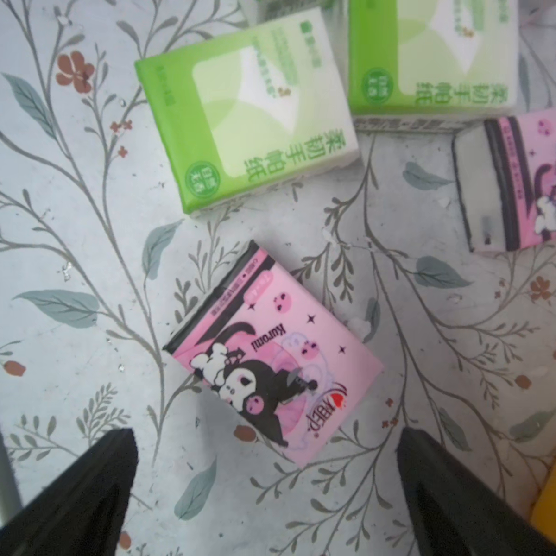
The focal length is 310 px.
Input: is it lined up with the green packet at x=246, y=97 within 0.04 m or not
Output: no
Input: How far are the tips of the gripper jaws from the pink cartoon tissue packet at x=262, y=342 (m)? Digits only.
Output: 0.036
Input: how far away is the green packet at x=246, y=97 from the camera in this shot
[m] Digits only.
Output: 0.114
